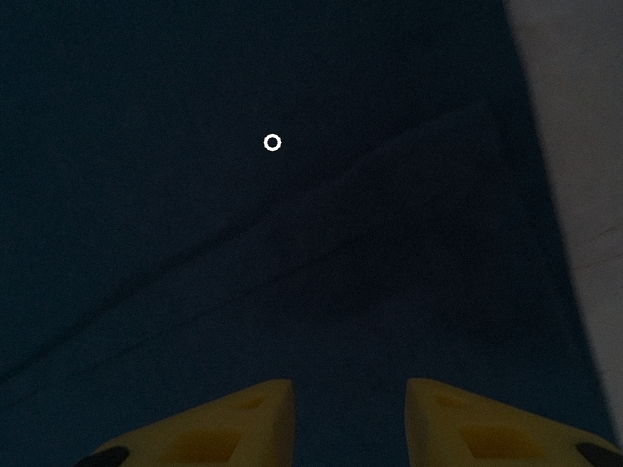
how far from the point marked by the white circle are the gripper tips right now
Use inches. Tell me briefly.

Approximately 2.8 inches.

